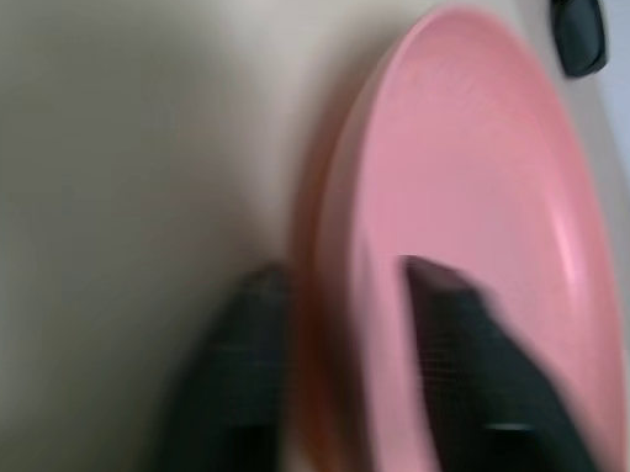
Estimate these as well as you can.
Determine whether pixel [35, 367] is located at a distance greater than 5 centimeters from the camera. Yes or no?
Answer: yes
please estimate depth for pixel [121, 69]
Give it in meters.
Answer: 0.089 meters from the camera.
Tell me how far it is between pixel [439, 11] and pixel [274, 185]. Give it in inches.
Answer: approx 2.8 inches
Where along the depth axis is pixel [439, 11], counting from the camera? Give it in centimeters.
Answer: Maybe 13.9 centimeters.
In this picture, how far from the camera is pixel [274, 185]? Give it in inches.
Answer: Roughly 4.4 inches from the viewpoint.
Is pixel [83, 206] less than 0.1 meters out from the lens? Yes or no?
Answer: yes
